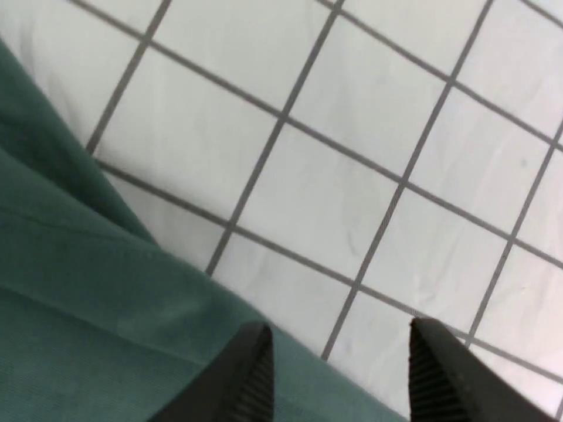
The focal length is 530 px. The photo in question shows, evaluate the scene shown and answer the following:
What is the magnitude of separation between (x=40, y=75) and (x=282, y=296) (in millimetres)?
120

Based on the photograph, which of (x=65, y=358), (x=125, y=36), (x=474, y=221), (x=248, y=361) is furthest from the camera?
(x=474, y=221)

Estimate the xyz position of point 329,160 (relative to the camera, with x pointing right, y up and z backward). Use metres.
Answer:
(0.020, 0.021, -0.218)

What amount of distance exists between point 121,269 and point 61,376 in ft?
0.131

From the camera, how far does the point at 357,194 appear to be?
220 millimetres

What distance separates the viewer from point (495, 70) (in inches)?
9.02

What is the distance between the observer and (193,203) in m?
0.208

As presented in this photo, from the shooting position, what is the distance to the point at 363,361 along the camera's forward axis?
221 millimetres

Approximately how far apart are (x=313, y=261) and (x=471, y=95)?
0.100 m

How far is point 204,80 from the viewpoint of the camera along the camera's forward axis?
0.208 meters

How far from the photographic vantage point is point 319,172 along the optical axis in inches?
8.54

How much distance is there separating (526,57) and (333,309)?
0.141 metres

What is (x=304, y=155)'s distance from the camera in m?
0.216

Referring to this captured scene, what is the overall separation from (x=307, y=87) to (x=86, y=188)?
0.092 meters

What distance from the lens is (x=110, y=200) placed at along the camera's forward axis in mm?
190

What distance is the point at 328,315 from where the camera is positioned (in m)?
0.218

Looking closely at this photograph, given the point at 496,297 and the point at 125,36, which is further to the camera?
the point at 496,297

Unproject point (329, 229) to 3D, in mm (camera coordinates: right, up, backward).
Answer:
(20, -8, -217)

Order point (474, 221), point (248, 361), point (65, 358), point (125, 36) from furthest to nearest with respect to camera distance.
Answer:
1. point (474, 221)
2. point (125, 36)
3. point (65, 358)
4. point (248, 361)

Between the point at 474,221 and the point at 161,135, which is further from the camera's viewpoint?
the point at 474,221

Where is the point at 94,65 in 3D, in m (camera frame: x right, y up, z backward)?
(-0.068, 0.053, -0.202)

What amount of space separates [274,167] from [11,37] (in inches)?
4.07
